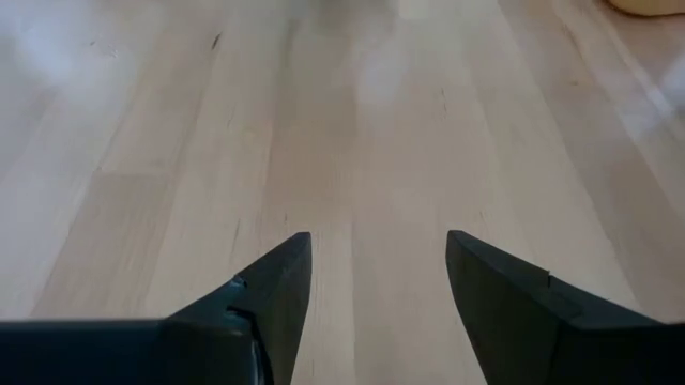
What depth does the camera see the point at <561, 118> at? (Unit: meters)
0.238 meters from the camera.
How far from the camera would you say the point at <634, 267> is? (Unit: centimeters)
18.1 centimeters from the camera.
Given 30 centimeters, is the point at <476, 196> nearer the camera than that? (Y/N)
Y
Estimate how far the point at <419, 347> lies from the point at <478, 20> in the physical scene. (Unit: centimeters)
approx 27.3 centimeters
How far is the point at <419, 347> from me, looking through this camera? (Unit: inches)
Estimated at 6.1 inches.
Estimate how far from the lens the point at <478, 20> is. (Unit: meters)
0.298 meters.
